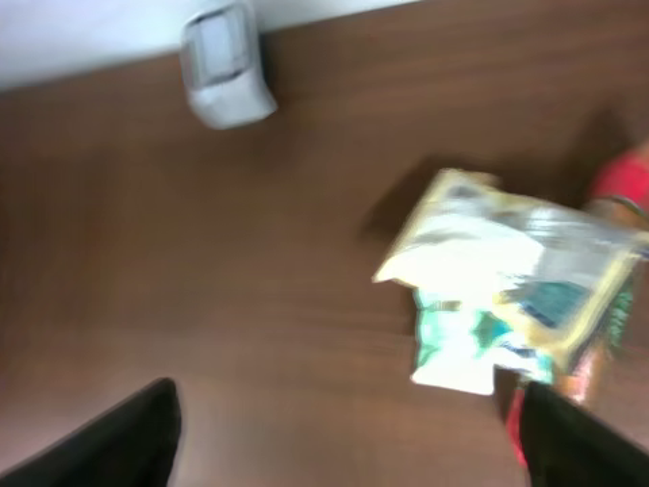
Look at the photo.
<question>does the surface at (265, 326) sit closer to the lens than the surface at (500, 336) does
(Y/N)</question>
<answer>N</answer>
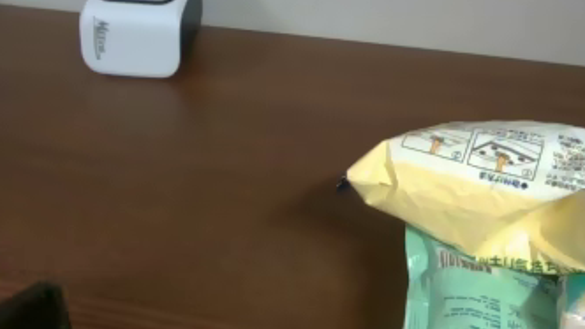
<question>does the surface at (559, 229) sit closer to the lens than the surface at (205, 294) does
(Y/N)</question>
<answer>Y</answer>
